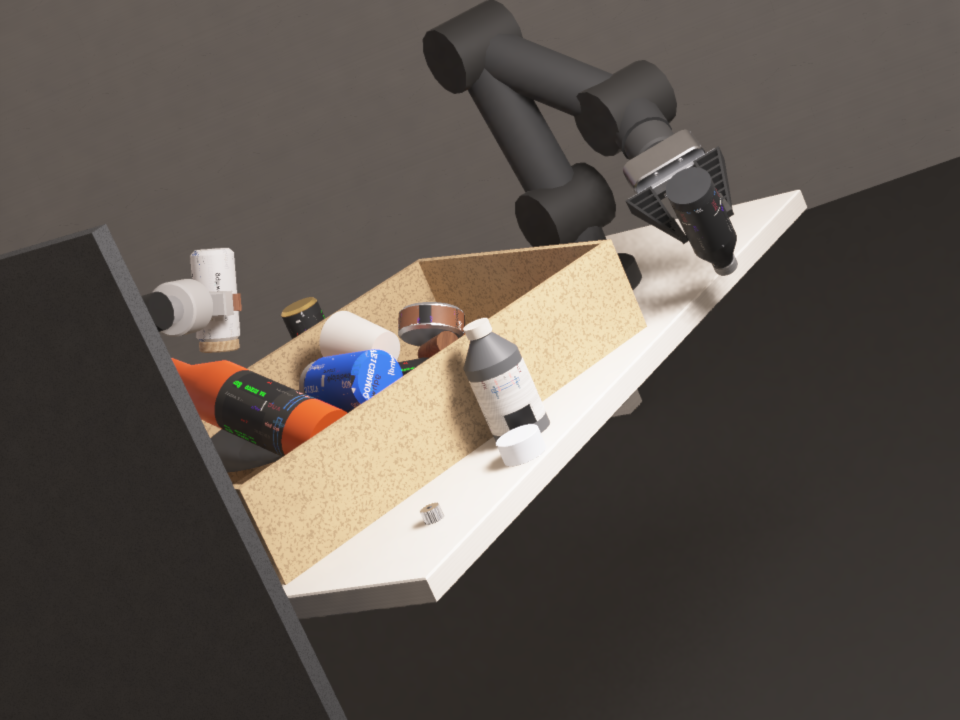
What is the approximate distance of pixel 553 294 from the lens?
261.1 cm

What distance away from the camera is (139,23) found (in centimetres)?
595.4

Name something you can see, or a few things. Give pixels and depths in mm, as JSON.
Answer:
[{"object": "gear", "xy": [432, 513], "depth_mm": 2360}]

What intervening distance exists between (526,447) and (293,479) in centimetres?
25.8

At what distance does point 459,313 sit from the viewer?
9.074 ft

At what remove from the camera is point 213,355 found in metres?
6.278

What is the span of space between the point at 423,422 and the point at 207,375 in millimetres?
263

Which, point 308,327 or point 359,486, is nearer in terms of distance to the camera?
point 359,486

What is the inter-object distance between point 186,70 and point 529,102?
328.5 cm

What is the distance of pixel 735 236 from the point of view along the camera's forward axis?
2.637 m

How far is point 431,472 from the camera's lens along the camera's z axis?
2.496m

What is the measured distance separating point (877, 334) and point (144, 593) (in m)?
2.870

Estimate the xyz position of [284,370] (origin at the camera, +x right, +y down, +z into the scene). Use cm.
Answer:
(-25.3, 1.4, 284.0)

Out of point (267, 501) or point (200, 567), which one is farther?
point (267, 501)

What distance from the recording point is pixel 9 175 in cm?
618.6

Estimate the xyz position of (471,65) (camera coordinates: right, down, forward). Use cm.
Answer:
(-1.1, -37.7, 280.8)

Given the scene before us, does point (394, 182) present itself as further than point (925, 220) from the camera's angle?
Yes

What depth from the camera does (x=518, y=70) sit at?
9.206ft
